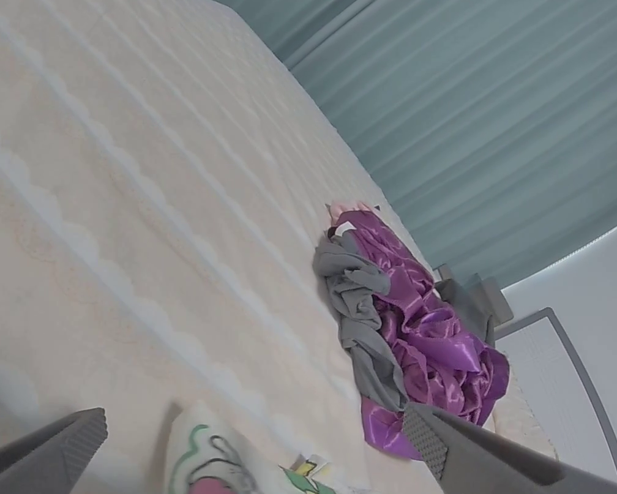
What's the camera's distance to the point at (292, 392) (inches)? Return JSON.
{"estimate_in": 8.7}
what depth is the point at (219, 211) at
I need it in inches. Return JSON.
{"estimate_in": 10.4}
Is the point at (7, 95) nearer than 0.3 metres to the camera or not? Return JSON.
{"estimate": true}
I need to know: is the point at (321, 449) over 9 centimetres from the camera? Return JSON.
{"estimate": true}
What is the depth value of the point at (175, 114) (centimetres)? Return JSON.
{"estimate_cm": 28.5}
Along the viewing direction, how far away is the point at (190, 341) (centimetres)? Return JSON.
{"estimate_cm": 17.0}
